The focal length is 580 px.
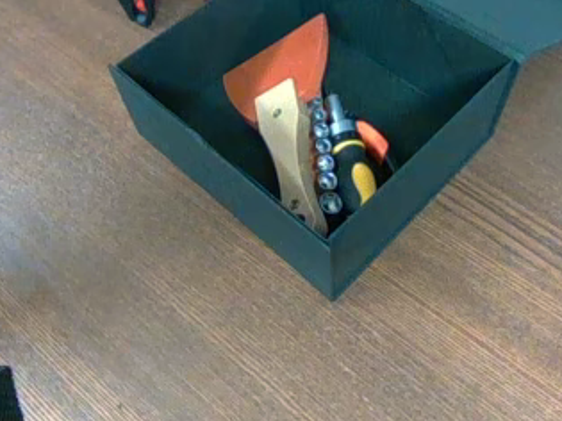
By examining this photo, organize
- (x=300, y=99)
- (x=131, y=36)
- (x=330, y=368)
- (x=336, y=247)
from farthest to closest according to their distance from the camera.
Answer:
(x=131, y=36) > (x=300, y=99) > (x=330, y=368) > (x=336, y=247)

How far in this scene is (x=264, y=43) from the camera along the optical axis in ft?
1.559

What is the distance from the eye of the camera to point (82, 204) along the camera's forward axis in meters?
0.429

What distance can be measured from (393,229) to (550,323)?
0.373ft

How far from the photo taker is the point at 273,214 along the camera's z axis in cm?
34.0

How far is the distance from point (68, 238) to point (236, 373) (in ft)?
0.517

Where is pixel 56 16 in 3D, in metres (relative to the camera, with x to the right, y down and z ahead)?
(-0.207, -0.179, 0.531)

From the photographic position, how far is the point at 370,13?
0.438 metres

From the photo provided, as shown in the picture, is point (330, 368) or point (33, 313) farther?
point (33, 313)

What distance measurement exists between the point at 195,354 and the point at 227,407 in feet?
0.129

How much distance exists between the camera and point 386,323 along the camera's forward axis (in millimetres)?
369

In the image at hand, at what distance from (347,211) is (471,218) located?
3.54 inches

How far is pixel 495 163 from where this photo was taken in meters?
0.421

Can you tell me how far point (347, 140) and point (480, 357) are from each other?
16.6 cm

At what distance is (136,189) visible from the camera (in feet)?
1.417

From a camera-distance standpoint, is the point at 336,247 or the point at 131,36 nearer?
the point at 336,247

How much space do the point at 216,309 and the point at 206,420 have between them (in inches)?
2.68

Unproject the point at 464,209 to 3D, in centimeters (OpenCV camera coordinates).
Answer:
(13.0, -0.1, 40.4)

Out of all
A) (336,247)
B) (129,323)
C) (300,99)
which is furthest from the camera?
(300,99)

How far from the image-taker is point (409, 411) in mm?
343

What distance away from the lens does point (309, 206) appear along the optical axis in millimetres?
372

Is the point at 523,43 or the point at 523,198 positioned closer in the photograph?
the point at 523,43

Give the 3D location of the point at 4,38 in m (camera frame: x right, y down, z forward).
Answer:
(-0.250, -0.156, 0.522)
